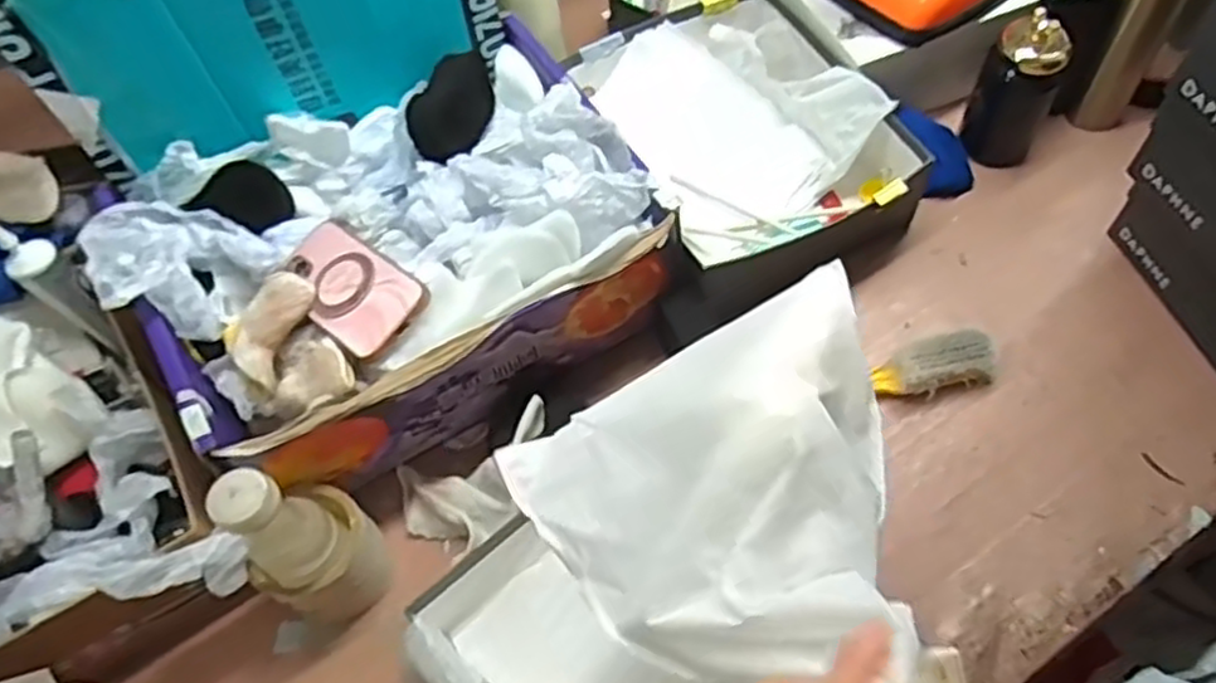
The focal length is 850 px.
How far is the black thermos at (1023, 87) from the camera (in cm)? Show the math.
Edge pixels: (1043, 6), (979, 165)
Actual span parallel to the image plane: about 17.4 cm
Span in pixels = sqrt((1043 - 979)^2 + (165 - 6)^2) = 171 px
Depth = focal length * actual span / span in pixels = 850 * 17.4 / 171 = 86.5 cm
